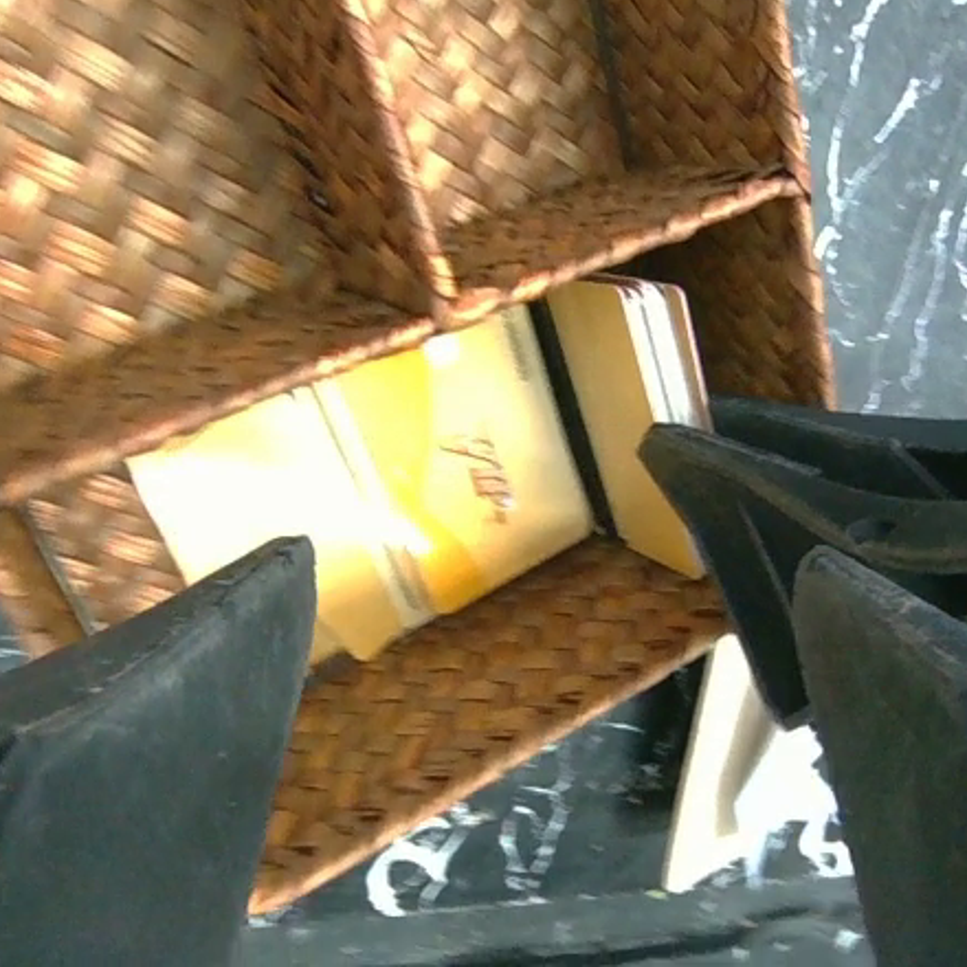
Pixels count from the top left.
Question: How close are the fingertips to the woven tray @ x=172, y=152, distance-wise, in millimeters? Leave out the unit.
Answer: 147

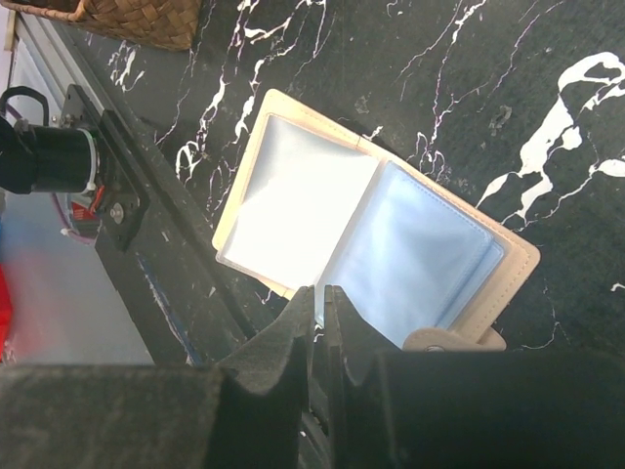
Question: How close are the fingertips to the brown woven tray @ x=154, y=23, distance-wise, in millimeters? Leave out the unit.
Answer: 242

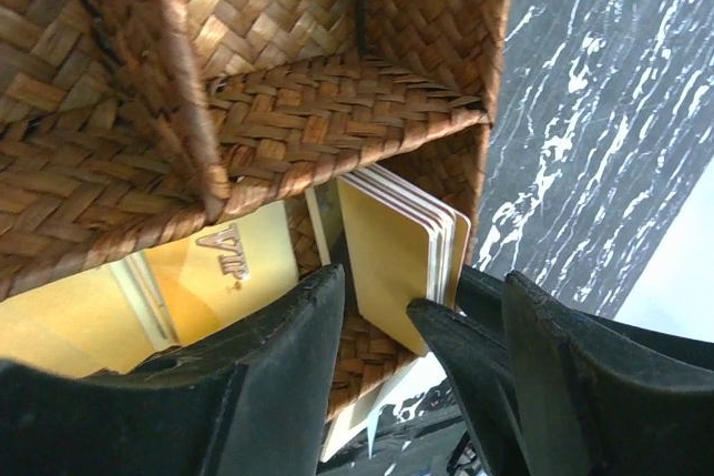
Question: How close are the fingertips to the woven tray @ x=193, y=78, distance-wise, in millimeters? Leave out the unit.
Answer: 83

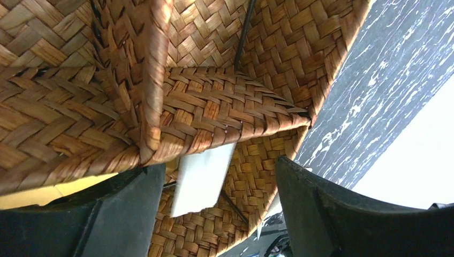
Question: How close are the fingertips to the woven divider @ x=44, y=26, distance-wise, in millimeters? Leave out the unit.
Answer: 110

